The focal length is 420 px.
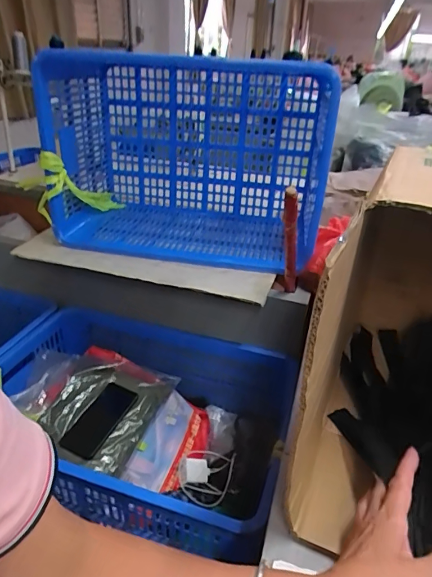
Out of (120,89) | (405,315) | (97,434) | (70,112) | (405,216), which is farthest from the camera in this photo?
(97,434)

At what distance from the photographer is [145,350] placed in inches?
39.96

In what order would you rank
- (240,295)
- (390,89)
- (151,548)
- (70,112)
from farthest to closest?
(390,89), (70,112), (240,295), (151,548)

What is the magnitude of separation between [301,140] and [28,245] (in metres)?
0.715

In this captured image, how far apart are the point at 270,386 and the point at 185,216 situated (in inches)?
20.80

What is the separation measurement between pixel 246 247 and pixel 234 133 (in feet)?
1.053

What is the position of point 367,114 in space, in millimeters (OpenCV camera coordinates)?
(652, -749, 1826)

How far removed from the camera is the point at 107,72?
1.057 metres

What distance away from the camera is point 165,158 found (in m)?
1.164

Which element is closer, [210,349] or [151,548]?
[151,548]

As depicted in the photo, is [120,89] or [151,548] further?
[120,89]

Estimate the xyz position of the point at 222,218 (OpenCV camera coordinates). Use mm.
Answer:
(18, -199, 1201)

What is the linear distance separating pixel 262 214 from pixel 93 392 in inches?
25.28

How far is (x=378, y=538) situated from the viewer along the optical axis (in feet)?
1.149

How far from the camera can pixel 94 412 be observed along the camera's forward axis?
4.411ft

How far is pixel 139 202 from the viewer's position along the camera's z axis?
122.4 centimetres

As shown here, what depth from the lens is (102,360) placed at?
101.7 centimetres

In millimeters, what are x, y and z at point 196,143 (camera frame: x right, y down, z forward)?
(-54, -388, 1138)

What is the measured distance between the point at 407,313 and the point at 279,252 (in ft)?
1.113

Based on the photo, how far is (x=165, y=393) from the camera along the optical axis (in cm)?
97.9

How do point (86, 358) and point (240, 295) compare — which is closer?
point (240, 295)

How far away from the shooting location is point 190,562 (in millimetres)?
352

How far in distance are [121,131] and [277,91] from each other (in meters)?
0.423
